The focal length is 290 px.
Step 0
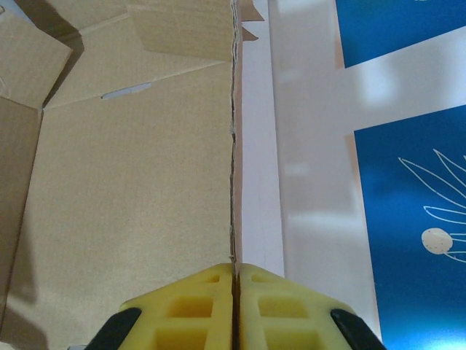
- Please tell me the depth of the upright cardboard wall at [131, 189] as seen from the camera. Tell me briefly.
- The camera is 6.6 inches from the upright cardboard wall at [131, 189].
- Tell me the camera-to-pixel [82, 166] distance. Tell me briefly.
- Pixel [82, 166] sits about 7.2 inches away.
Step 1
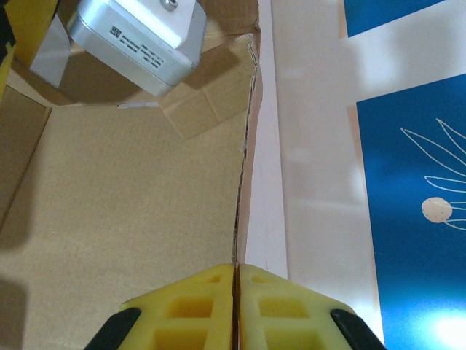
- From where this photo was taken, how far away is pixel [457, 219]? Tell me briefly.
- Maybe 15.5 inches.
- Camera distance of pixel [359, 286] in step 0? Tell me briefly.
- Depth: 17.5 inches.
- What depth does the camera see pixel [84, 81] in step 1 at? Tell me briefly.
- 8.1 inches, roughly.
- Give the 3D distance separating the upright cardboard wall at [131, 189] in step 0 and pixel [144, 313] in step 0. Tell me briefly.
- Looks like 4.5 inches.
